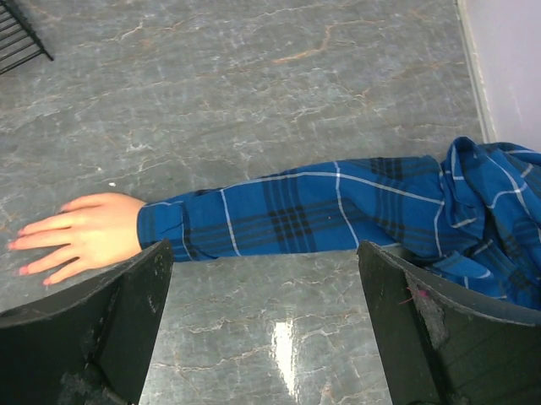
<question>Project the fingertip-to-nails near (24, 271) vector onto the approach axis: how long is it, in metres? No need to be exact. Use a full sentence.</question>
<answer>The along-axis distance from the fingertips to the nails near (24, 271) works out to 0.10 meters.</answer>
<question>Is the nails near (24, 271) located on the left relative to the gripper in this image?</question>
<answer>Yes</answer>
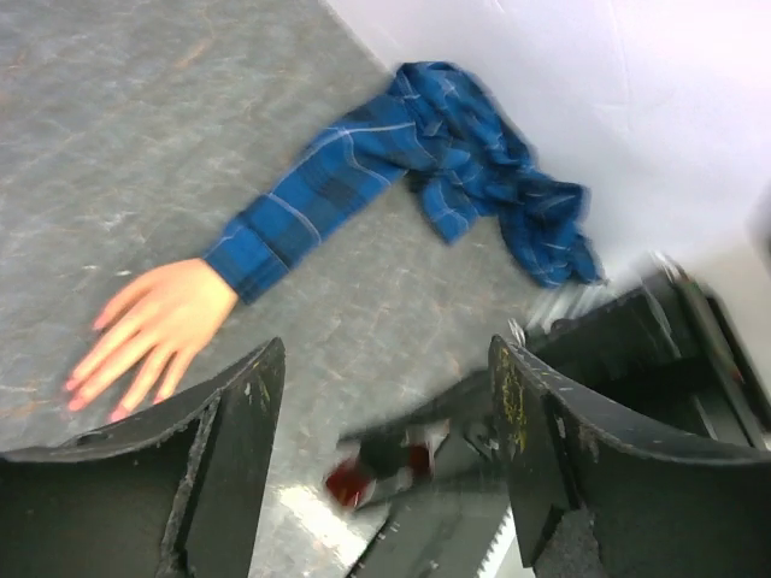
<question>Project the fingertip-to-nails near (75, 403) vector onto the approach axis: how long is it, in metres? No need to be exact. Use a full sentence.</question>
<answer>The along-axis distance from the fingertips to the nails near (75, 403) works out to 0.09 meters.</answer>
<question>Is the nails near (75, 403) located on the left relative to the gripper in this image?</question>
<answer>Yes</answer>
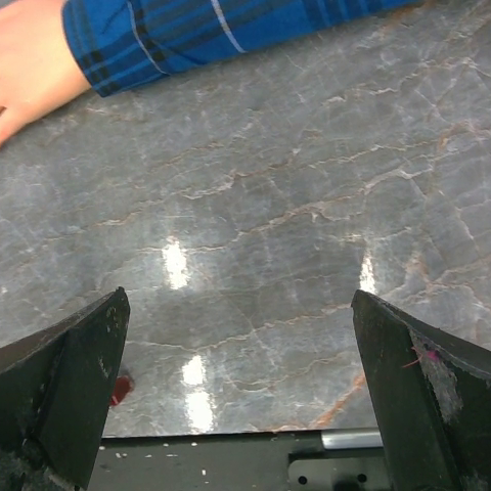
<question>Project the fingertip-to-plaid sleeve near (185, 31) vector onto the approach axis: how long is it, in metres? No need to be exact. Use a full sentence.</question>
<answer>The along-axis distance from the fingertips to the plaid sleeve near (185, 31) works out to 0.16 meters.</answer>
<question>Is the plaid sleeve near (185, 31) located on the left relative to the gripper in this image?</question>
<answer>Yes</answer>
